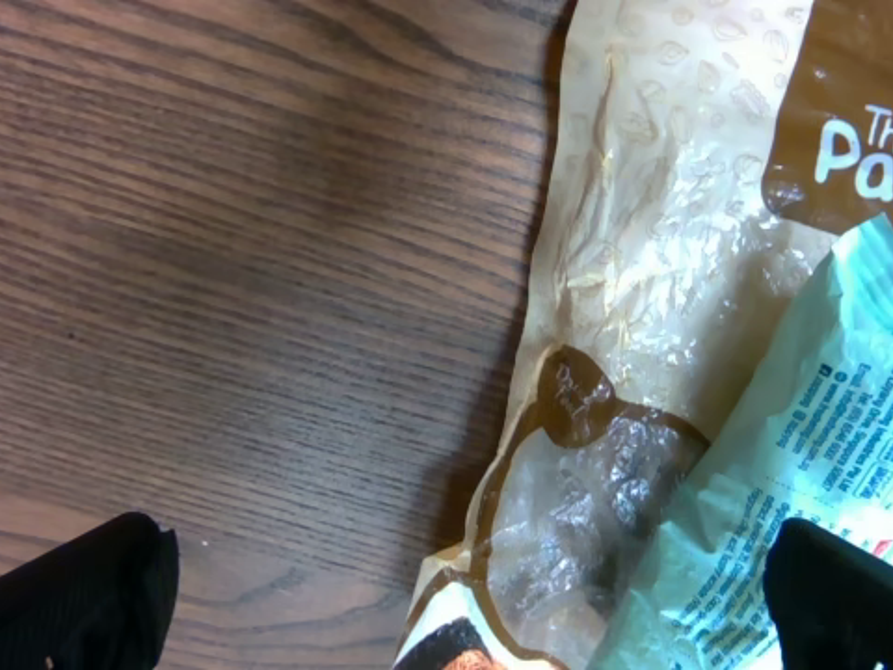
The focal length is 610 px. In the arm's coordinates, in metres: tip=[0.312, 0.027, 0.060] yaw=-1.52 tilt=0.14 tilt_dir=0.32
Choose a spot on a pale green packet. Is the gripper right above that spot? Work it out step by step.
Pale green packet: at (888, 391)
Going straight down, the gripper lands at: (460, 382)
Offset right in the image ≈ 0.067 m
Offset up in the image ≈ 0.026 m
Image right, in the arm's axes = (cos(yaw), sin(yaw)) = (cos(-1.52), sin(-1.52)) = (0.051, -0.999)
Image up, in the arm's axes = (-sin(yaw), cos(yaw)) = (0.999, 0.051)
Move = offset right × image right + offset up × image up = 0.067 × (0.051, -0.999) + 0.026 × (0.999, 0.051) = (0.029, -0.066) m
New position = tip + move = (0.312, 0.027) + (0.029, -0.066) = (0.341, -0.039) m
Distance to move = √(0.029² + (-0.066)²) = 0.072 m
Lined up (within 0.02 m)? 0.072 ≥ 0.02, so no
